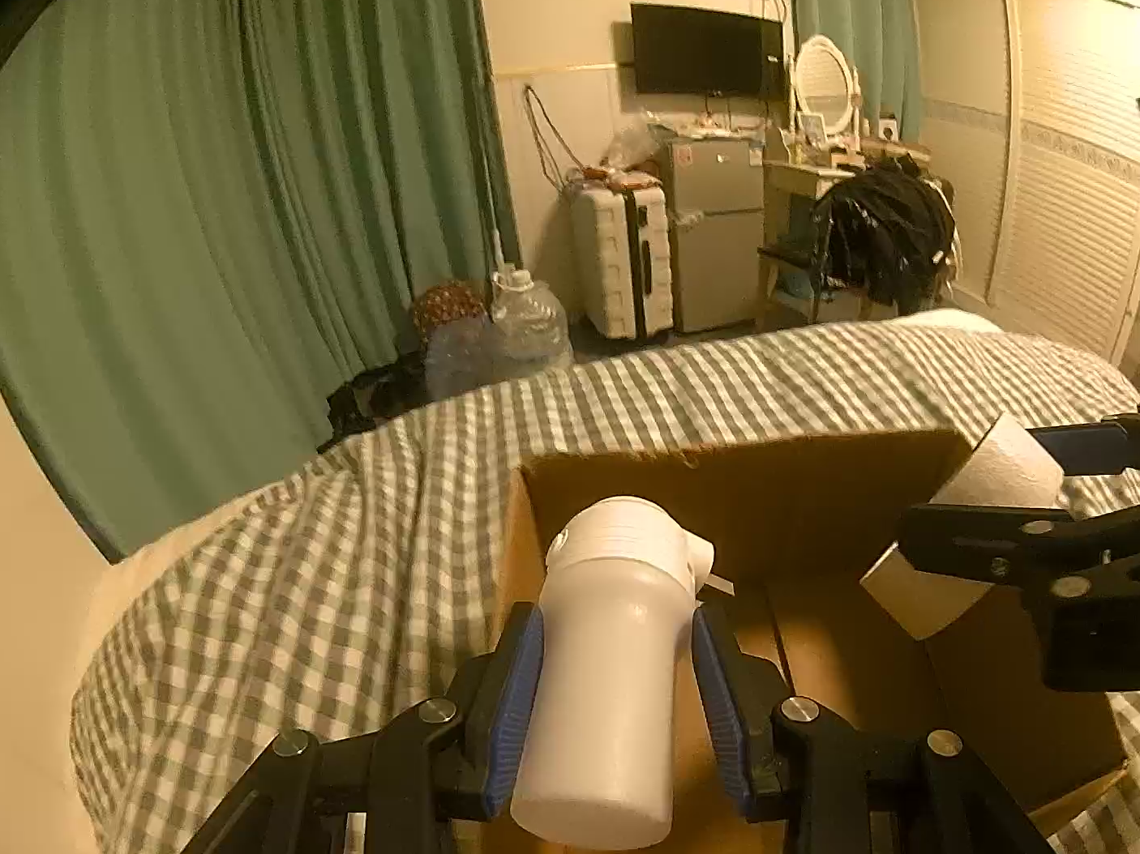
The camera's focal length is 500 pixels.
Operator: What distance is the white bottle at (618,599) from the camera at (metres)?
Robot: I'd say 0.109 m.
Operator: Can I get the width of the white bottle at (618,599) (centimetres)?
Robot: Somewhere near 2.8 cm.
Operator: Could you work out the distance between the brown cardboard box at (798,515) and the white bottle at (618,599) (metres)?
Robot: Just about 0.153 m.
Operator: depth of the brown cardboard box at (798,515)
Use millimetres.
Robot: Close to 233 mm.
